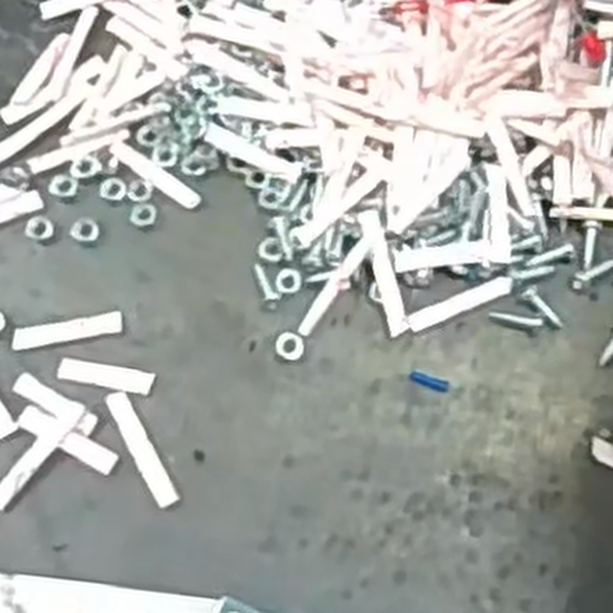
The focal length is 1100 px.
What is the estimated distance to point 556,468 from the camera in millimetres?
282

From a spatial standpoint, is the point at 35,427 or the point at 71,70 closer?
the point at 35,427

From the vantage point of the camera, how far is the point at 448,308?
294mm

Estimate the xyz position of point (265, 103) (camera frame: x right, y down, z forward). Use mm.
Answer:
(-11, -57, 307)

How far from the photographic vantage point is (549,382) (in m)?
0.288

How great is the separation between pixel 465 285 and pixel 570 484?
0.058 m

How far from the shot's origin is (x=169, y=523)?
0.281 m

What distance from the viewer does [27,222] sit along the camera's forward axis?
0.306 meters

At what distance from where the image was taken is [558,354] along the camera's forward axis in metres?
0.290

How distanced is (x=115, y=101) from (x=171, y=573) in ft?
0.420

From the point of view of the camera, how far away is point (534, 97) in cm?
29.6

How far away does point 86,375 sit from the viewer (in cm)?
29.2

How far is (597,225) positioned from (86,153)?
143mm

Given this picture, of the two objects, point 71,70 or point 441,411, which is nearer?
point 441,411

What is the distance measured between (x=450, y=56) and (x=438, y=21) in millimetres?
11

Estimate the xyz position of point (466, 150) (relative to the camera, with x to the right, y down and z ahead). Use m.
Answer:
(0.044, -0.043, 0.297)

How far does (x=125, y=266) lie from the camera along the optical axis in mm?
304

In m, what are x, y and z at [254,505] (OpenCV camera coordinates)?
(-0.012, 0.049, 0.283)

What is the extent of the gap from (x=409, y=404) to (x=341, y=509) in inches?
1.24

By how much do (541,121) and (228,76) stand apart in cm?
8.9
